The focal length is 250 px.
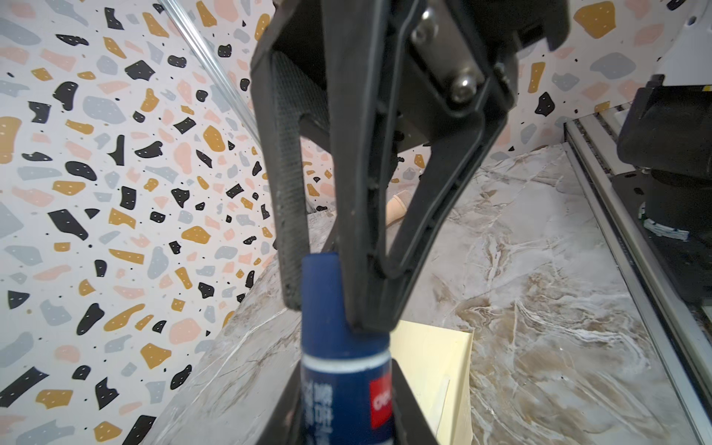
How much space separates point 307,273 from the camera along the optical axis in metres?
0.066

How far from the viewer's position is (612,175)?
367 millimetres

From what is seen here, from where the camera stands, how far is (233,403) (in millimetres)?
413

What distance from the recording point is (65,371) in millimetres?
414

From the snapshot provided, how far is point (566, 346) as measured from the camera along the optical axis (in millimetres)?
250

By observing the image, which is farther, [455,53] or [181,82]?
[181,82]

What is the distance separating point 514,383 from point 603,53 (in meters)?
0.550

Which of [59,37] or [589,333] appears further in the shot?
[59,37]

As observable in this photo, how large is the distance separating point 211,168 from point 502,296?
2.297ft

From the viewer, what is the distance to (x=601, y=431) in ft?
0.657

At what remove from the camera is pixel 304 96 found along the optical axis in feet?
0.283

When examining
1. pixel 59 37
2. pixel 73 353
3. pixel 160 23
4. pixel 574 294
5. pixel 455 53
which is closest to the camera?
pixel 455 53

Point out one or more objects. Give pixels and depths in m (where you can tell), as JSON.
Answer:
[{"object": "pale cream paper envelope", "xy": [431, 366], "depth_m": 0.299}, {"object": "blue plastic glue stick", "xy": [338, 347]}, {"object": "marble table", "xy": [540, 288], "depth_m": 0.303}]

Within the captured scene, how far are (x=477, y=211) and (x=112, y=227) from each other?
2.292ft

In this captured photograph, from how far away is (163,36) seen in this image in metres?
0.608

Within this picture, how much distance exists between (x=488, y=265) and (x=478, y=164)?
0.327 metres

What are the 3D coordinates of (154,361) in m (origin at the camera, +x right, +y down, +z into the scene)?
(-0.403, 0.243, 0.511)

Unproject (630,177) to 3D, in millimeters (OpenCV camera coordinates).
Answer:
(380, -73, 338)
